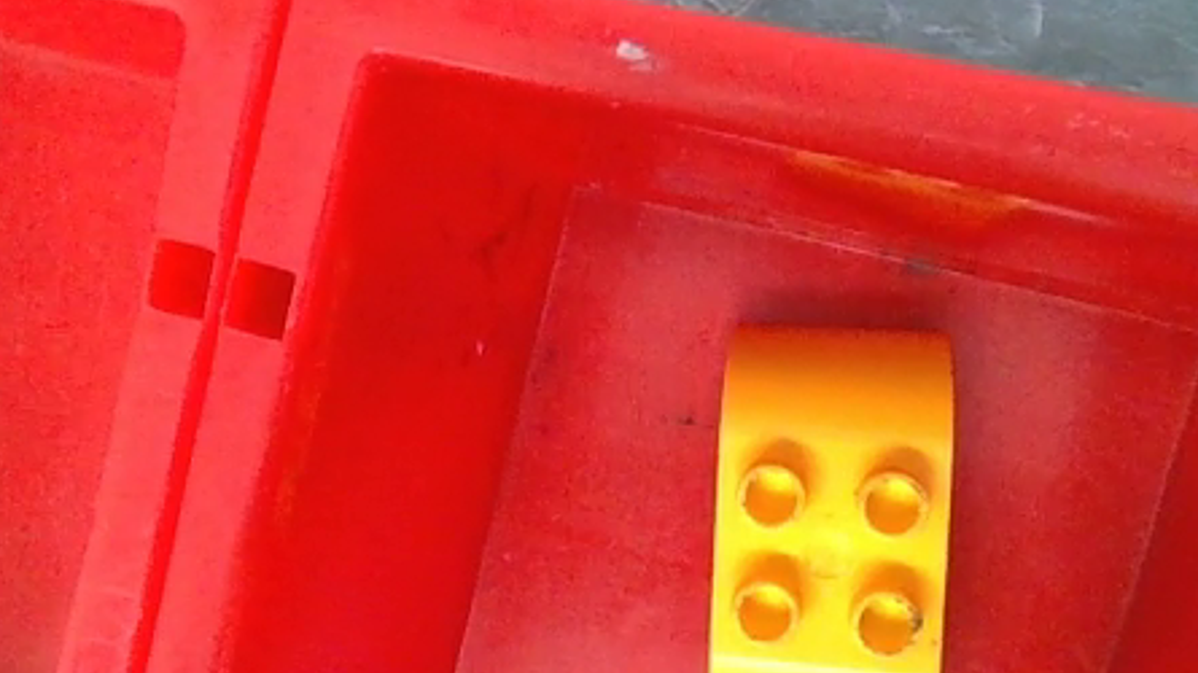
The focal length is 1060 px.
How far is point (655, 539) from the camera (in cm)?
17.1
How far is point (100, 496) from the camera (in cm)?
10.8
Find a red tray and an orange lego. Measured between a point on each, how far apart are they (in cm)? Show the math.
Red tray: pixel (380, 531), depth ~ 13.2 cm
Orange lego: pixel (835, 429), depth ~ 14.3 cm
Difference across the image ~ 6.1 cm
Depth difference = 14.3 - 13.2 = 1.1 cm
Distance = sqrt(difference across the image**2 + depth difference**2) = sqrt(6.1**2 + 1.1**2) = 6.2 cm
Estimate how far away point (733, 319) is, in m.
0.167
